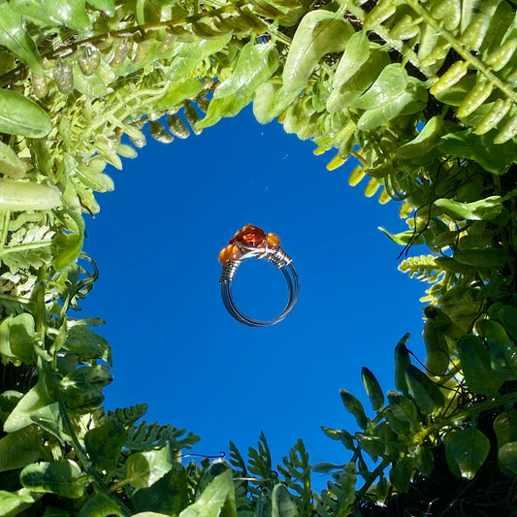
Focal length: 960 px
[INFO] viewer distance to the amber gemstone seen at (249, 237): 25 cm.
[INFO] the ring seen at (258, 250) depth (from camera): 25 cm.
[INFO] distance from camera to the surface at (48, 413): 13 cm.
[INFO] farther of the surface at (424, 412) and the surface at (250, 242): The surface at (250, 242).
